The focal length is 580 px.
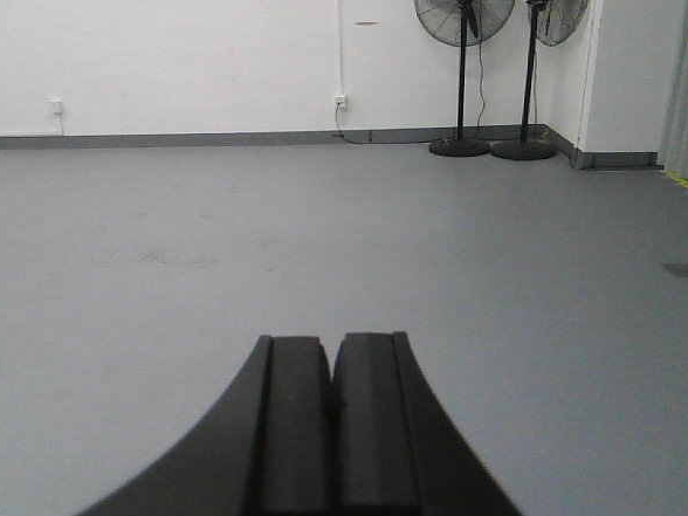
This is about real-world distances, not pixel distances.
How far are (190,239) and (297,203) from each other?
24.65 inches

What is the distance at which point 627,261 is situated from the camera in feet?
7.227

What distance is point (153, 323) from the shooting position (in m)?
1.908

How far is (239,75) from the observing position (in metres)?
3.900

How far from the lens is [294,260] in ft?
7.600

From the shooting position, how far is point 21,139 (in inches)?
165.53

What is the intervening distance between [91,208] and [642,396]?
2603 millimetres

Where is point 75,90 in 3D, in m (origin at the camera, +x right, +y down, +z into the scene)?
(-1.904, -1.188, 4.027)

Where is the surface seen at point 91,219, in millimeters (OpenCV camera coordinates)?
(-1243, -191, 2829)

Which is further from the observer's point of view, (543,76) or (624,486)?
(543,76)

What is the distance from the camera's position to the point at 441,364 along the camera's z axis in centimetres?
165.8

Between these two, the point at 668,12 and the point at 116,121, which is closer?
the point at 668,12

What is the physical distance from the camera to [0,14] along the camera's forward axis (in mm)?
3835

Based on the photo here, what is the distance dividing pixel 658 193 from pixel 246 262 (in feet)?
6.595

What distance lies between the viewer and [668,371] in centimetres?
160.4

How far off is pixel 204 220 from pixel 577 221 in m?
1.706

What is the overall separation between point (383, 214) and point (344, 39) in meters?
1.615

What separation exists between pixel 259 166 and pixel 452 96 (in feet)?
4.572

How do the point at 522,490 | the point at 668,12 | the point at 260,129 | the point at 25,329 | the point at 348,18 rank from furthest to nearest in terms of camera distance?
the point at 260,129 > the point at 348,18 > the point at 668,12 > the point at 25,329 > the point at 522,490

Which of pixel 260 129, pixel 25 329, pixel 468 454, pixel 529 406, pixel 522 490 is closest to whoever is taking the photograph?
pixel 468 454

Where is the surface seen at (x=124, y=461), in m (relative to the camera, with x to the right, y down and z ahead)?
(-0.507, 0.469, 1.360)

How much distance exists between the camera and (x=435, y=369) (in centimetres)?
163.9
